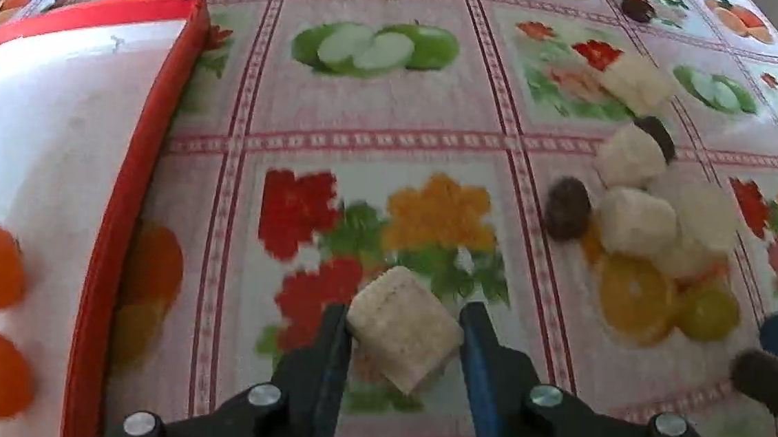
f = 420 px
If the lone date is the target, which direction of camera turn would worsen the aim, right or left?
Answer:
left
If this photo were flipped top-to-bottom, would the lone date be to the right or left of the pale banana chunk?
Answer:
right
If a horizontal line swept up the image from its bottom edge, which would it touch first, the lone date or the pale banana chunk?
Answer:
the pale banana chunk
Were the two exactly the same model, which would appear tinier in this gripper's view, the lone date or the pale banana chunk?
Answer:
the lone date
